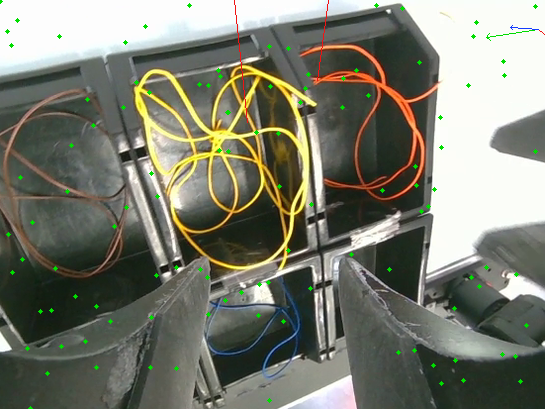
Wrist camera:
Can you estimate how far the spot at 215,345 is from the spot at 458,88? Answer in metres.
0.393 m
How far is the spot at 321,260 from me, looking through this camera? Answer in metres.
0.334 m
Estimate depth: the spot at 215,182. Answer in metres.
0.357 m
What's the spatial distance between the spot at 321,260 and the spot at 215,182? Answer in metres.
0.120 m
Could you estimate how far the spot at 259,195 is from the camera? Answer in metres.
0.377 m
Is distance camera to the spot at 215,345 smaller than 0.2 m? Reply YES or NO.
NO
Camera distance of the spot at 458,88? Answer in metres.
0.424 m
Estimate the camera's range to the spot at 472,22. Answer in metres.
0.397 m
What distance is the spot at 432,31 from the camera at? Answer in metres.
0.384 m
